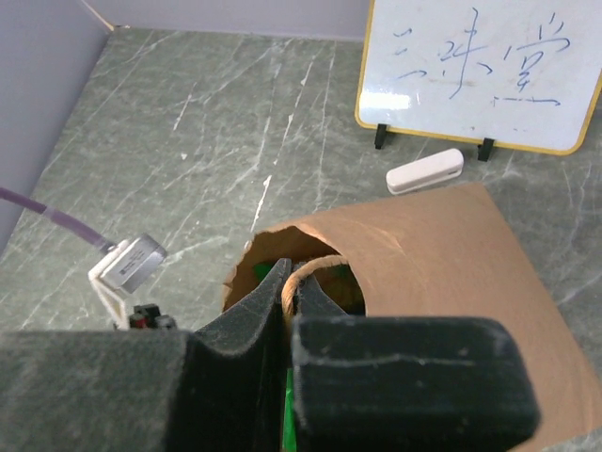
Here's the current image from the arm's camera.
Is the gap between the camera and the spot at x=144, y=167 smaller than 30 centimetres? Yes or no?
no
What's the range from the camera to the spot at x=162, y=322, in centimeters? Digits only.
26.0
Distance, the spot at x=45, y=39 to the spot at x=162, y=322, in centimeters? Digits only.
78.2
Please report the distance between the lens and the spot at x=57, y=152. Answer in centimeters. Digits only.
76.0
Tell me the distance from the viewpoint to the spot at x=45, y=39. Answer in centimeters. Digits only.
74.1
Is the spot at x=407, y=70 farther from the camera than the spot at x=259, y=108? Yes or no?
no
